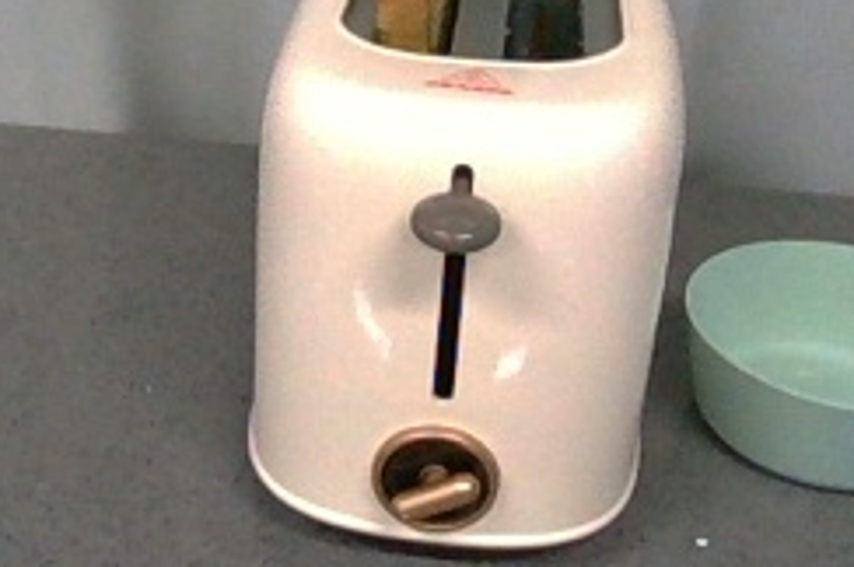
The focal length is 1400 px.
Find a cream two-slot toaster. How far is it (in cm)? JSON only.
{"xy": [467, 201], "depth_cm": 37.0}
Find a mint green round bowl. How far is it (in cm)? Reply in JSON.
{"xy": [848, 369], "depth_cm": 56.2}
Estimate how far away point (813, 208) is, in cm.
70.9
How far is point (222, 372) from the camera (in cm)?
55.6
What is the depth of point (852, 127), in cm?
69.3
